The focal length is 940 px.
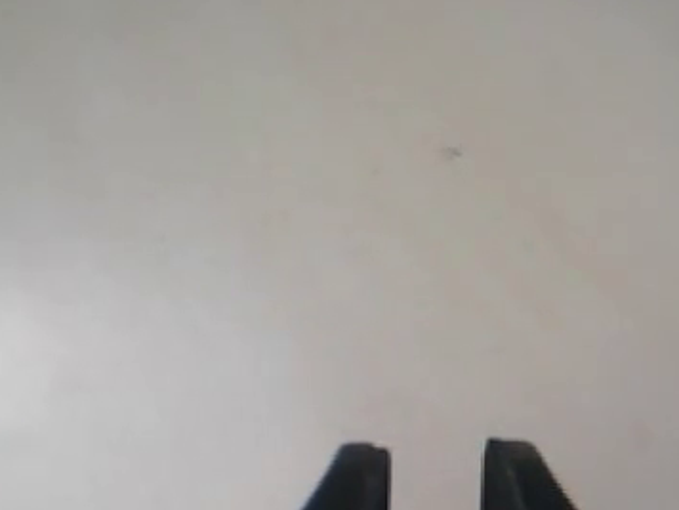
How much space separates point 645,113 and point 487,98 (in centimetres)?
6.9

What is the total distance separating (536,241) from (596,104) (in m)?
0.092

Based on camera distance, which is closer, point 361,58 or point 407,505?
point 407,505

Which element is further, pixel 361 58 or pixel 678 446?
pixel 361 58

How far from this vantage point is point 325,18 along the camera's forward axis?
1.427 ft

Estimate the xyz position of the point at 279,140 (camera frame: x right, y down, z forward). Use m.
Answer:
(-0.023, -0.045, 0.377)

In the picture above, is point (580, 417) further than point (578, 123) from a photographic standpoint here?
No

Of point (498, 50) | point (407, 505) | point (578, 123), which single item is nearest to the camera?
point (407, 505)

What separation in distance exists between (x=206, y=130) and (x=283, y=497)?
0.537 ft

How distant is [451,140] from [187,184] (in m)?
0.105

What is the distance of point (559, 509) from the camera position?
0.315 ft

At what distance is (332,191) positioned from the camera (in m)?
0.357

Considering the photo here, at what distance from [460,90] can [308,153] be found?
7.8 cm

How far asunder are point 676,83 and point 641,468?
0.204 metres

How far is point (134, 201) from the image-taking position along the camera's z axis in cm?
35.2

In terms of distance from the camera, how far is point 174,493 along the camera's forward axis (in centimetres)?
27.2

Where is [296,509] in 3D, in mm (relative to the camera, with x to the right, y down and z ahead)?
(-12, 72, 269)

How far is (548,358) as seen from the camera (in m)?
0.307

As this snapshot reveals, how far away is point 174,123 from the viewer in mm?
382

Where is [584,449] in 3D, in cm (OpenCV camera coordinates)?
(7.5, 6.0, 28.3)

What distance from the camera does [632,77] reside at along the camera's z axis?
0.413 metres

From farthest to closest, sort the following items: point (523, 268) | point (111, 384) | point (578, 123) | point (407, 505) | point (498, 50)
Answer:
point (498, 50) > point (578, 123) > point (523, 268) > point (111, 384) > point (407, 505)

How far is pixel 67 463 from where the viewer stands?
280mm
